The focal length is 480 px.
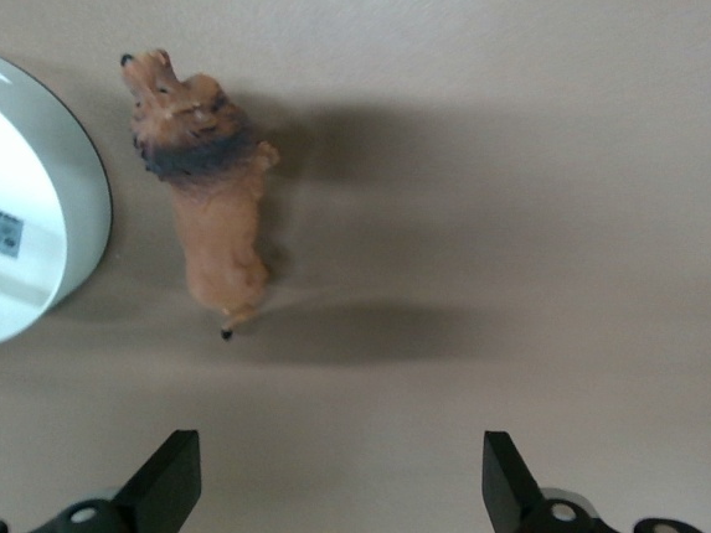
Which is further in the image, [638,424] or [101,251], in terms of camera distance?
[638,424]

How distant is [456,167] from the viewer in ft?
0.693

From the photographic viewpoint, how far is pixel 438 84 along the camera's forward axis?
0.645 ft

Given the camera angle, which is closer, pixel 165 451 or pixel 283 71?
pixel 165 451

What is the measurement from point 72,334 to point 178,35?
15.4cm

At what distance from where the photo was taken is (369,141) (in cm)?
20.7

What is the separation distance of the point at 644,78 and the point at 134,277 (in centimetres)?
24.4

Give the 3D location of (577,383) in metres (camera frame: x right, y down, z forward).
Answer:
(0.123, 0.065, 0.261)

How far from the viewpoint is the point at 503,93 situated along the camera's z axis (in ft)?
0.650

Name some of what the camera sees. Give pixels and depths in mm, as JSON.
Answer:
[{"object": "lion", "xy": [207, 192], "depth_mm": 151}]

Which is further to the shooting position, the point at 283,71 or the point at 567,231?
the point at 567,231

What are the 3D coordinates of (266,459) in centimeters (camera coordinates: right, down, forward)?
(-5.2, 11.2, 28.1)

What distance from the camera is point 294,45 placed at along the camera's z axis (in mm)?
190

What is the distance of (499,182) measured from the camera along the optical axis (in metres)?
0.214

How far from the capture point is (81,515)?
4.14 inches

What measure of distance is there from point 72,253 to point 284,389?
0.123 m

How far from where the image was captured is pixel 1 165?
0.175 meters

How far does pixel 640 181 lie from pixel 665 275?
54 millimetres
